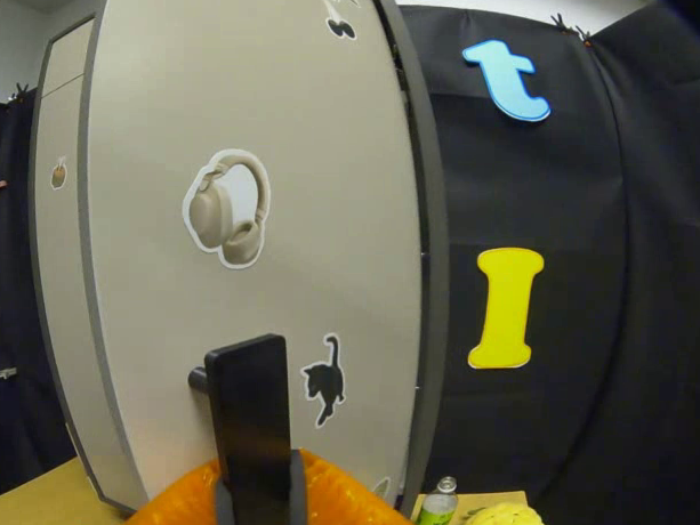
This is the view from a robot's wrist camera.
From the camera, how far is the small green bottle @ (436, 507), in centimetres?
42.2
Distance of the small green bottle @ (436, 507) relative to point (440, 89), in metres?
0.821
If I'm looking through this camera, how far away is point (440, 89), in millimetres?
646
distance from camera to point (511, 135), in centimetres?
64.0
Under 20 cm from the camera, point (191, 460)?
yes
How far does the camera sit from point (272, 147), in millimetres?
152
